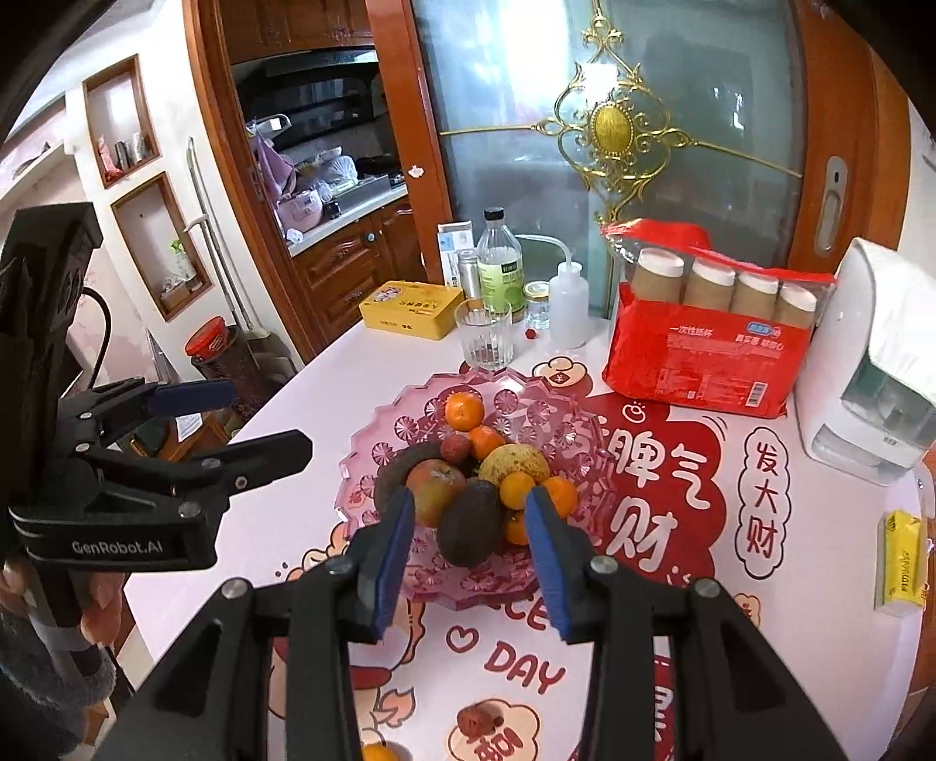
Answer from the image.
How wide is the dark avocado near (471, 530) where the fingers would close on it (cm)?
roughly 6.0cm

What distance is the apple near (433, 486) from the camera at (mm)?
roughly 331mm

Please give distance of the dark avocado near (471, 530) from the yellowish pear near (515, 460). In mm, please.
roughly 81mm

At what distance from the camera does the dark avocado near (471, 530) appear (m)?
roughly 0.297m

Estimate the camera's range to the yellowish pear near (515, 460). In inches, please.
roughly 13.3in

